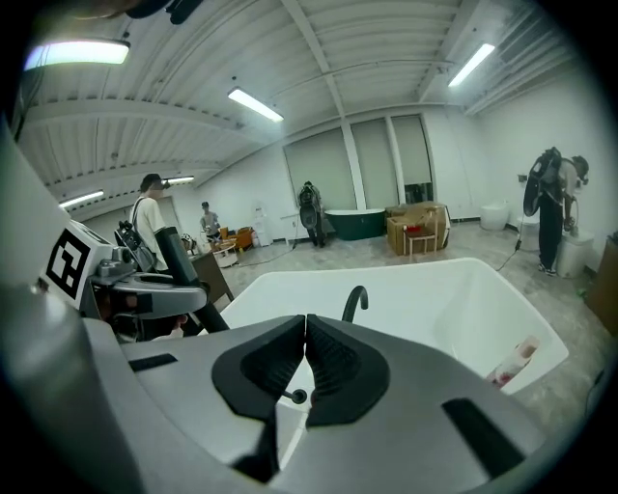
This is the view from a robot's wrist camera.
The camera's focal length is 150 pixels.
(1) I'd like to know which is nearer the camera: the spot at pixel (226, 263) or the spot at pixel (405, 262).
Solution: spot at pixel (405, 262)
(2) The spout at pixel (353, 300) is it farther from camera than the spot at pixel (313, 237)?
Solution: no
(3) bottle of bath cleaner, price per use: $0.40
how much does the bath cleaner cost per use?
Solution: $0.40
(4) Depth ordering question: the spot at pixel (360, 162) in front of the spot at pixel (260, 122) relative to the camera?
Solution: no
(5) How far from the camera would you say the spot at pixel (300, 191) is, in feet? Digits only.
Solution: 9.0
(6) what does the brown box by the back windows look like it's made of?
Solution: cardboard
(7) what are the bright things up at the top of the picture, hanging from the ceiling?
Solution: long strip lights
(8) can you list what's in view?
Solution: a gripper, a white bathtub with a dark faucet, a green tub, a brown box, some people with backpacks, windows and ceiling lights.
